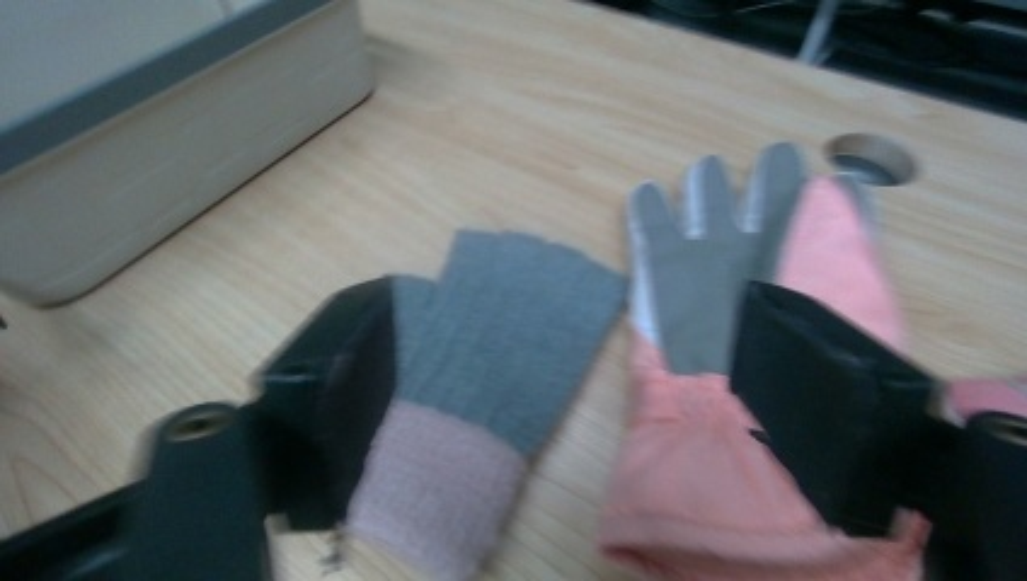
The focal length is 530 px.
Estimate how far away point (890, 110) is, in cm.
33.9
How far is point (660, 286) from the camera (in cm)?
21.9
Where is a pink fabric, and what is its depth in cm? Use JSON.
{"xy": [432, 499], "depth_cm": 19.0}
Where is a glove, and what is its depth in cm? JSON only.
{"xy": [500, 330], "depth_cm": 23.3}
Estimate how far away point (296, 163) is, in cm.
32.8
